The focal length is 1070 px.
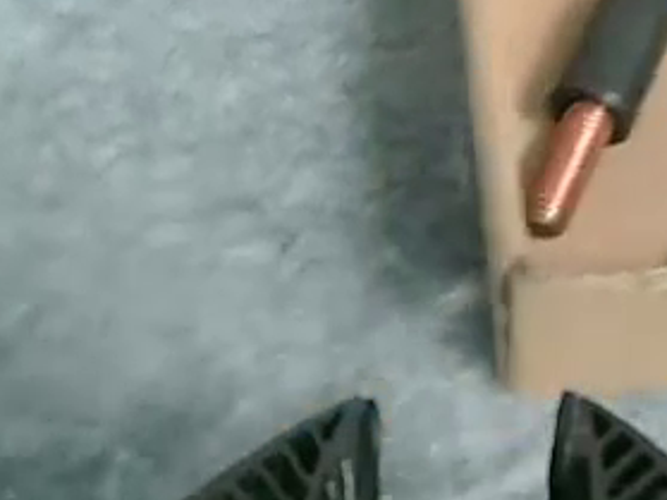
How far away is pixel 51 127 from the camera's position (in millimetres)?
239

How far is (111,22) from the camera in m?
0.252

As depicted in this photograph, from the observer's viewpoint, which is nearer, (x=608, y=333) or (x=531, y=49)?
(x=608, y=333)

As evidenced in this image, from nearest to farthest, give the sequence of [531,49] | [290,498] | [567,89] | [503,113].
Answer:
[290,498], [503,113], [567,89], [531,49]

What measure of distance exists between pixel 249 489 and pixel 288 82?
13.7cm

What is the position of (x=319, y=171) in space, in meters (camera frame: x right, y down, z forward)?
(-0.003, -0.016, 0.222)

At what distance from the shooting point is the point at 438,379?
19.4 cm

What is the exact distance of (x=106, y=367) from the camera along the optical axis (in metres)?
0.206

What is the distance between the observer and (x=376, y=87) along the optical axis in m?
0.231

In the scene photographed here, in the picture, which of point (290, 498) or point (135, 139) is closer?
point (290, 498)

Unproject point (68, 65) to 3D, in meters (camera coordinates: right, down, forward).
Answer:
(-0.058, -0.041, 0.247)

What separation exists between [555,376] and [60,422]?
8.9 centimetres

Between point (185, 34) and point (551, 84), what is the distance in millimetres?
84

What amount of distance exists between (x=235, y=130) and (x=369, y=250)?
0.043m

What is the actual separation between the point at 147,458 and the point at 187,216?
50 millimetres

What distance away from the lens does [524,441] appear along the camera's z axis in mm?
185

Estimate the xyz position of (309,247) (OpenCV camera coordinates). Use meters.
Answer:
(-0.005, 0.000, 0.213)

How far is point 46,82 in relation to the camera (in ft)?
0.806

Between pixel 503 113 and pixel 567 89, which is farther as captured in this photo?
pixel 567 89

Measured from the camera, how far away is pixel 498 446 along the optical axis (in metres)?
0.186

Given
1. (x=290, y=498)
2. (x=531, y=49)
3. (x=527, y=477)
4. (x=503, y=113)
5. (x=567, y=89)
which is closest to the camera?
(x=290, y=498)

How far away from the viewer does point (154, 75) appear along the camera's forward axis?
0.795 feet

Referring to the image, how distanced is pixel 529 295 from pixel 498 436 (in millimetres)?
45
